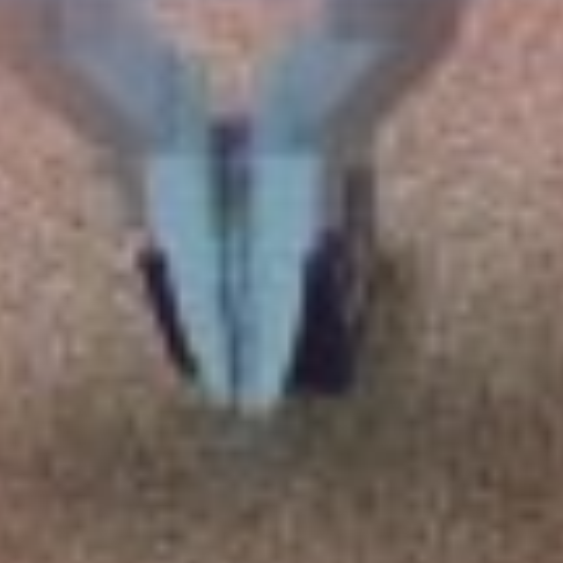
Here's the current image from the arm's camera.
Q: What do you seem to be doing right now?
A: Apparently grasping or handling a dark purple object
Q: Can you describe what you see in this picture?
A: A blurry view of my pale blue-grey gripper fingers close together over a dark purple object with hints of yellow, on a speckled tan surface.
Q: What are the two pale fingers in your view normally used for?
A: Gripping and holding objects
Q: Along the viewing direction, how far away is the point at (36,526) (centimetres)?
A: approx. 19.5 centimeters
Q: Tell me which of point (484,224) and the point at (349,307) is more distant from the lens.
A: point (484,224)
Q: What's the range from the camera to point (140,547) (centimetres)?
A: approx. 19.0 centimeters
